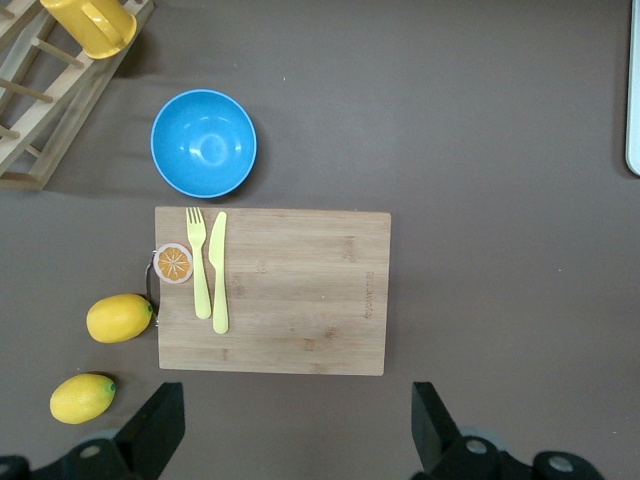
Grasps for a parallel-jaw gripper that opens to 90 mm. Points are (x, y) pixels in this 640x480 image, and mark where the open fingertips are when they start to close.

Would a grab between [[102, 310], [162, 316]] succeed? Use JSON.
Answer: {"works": false, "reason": "finger_hits_object"}

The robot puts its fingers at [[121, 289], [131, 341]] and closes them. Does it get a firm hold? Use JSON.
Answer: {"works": true}

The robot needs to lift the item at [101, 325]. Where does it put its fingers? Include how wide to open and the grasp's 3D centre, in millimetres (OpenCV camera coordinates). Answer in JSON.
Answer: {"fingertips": [[118, 287], [129, 344]], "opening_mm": 83, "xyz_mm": [-281, 101, 544]}

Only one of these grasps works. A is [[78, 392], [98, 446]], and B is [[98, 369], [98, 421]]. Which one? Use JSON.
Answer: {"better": "B", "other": "finger_hits_object"}

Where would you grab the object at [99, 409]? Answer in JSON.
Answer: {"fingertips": [[66, 371], [108, 417]]}

